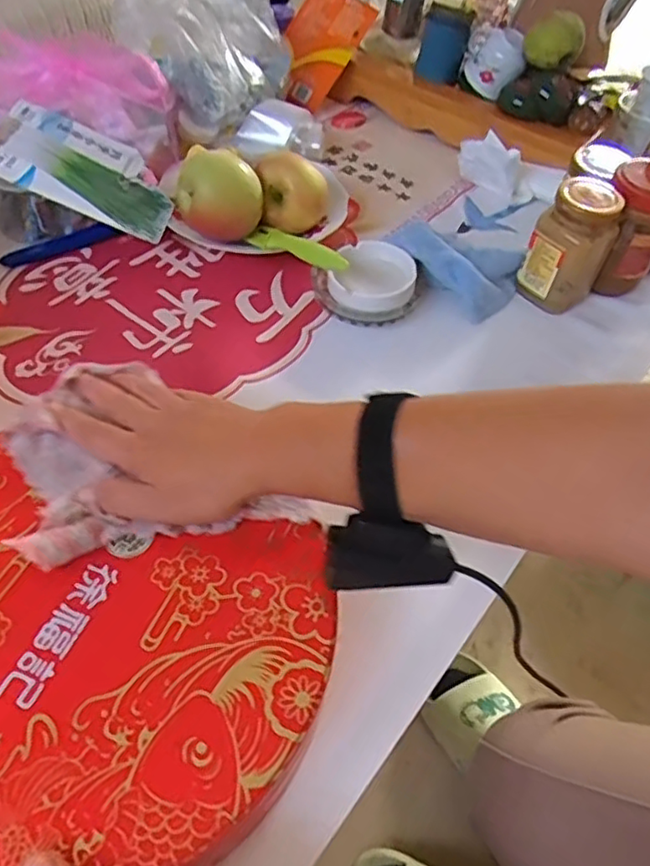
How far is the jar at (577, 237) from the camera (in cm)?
61.4
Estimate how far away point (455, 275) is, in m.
0.613
